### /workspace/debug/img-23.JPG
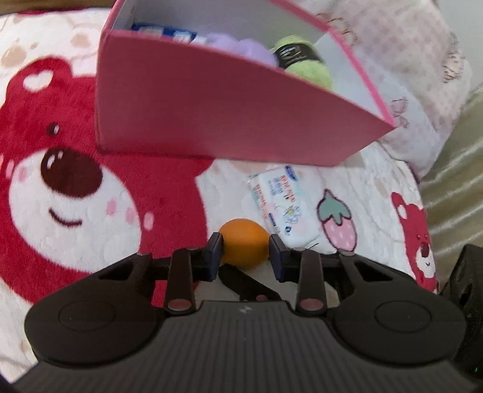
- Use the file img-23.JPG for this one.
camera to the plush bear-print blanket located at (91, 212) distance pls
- It's roughly 12.6 centimeters from the lens.
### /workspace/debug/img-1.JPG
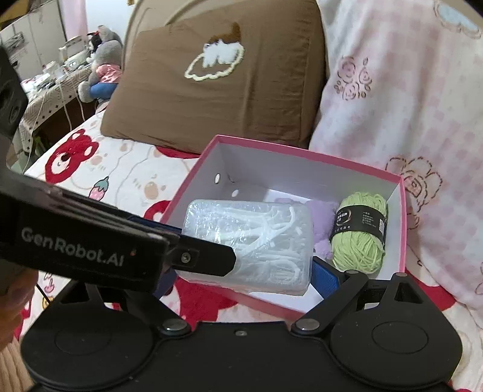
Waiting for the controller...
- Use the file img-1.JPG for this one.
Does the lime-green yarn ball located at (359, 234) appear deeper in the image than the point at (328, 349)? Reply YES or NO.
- YES
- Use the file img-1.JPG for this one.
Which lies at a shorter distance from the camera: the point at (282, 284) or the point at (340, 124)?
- It's the point at (282, 284).
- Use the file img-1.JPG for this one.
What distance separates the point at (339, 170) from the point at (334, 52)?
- Around 19.2 centimeters.
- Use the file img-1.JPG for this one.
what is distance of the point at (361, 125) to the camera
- I'd say 26.5 centimeters.
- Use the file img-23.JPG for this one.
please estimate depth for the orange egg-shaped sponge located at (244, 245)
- Roughly 14.2 centimeters from the viewpoint.
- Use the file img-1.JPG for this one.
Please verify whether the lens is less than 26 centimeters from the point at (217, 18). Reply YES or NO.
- NO
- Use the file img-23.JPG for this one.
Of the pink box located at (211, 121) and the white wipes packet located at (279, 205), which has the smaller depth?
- The pink box is closest.
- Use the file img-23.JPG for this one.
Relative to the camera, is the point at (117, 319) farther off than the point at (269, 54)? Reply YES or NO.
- NO
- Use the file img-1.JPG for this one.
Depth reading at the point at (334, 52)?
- The depth is 26.3 centimeters.
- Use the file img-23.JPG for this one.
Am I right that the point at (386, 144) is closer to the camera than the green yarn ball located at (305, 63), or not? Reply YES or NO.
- NO
